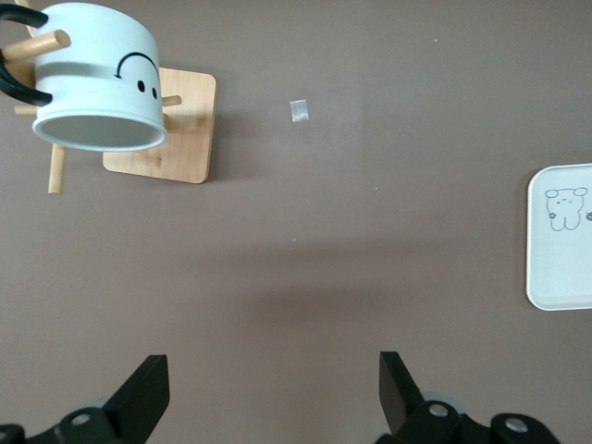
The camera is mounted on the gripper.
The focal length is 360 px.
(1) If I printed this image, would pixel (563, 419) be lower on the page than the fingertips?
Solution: Yep.
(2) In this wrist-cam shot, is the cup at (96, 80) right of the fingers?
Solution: nope
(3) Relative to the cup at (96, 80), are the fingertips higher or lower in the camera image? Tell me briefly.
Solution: In the camera image, the fingertips appear lower than the cup at (96, 80).
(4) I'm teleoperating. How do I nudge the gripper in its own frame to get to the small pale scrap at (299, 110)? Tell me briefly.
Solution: Head 0.4 inches right, 7.9 inches up and 15.1 inches forward.
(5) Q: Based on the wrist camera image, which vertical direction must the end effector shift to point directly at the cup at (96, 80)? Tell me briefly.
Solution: Go up.
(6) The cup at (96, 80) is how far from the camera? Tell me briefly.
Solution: Looks like 9.9 inches.
